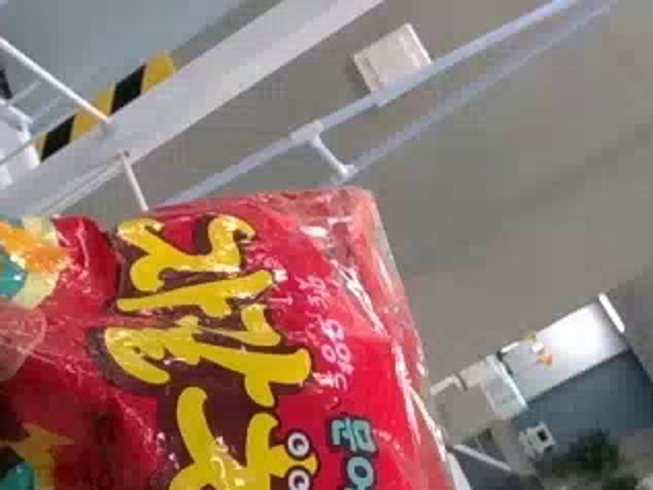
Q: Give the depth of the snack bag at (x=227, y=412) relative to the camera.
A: Around 19.0 cm
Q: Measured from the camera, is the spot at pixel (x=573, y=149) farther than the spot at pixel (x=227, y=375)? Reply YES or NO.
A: YES
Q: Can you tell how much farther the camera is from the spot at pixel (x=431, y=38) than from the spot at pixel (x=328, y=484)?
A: Around 129.0 cm
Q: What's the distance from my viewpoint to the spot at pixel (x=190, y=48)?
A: Around 171.0 cm
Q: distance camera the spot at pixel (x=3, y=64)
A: Around 190.3 cm
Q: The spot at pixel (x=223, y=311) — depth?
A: Around 22.0 cm
